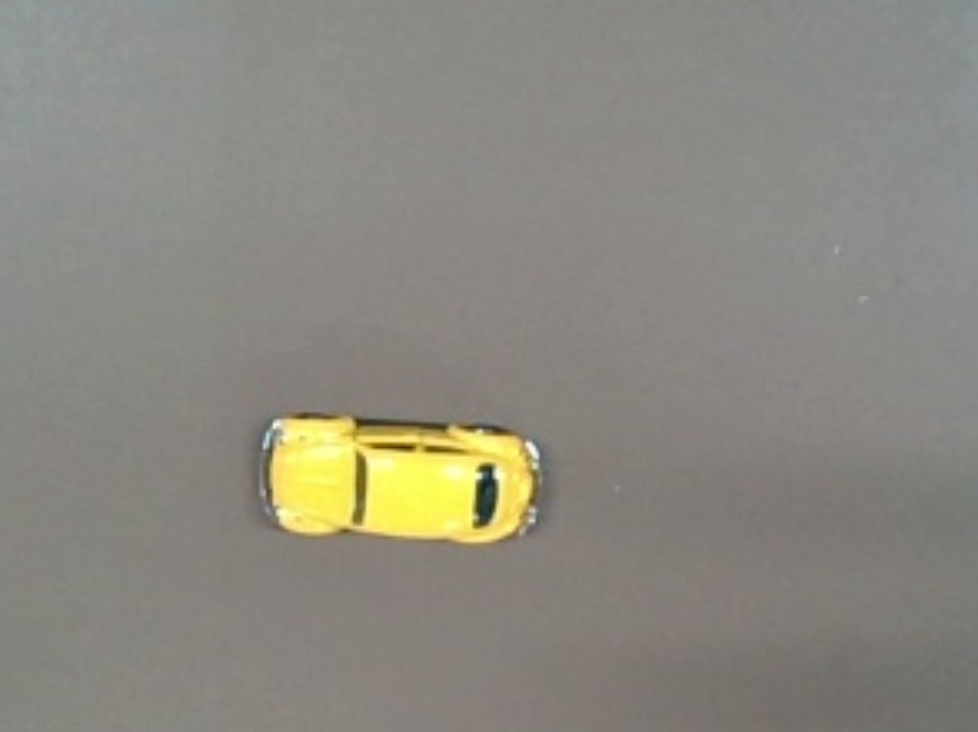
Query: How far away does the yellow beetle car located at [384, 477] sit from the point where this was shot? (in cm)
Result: 49.6 cm
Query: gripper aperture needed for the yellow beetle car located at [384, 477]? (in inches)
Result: 1.8 in
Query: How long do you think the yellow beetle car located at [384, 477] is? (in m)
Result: 0.111 m
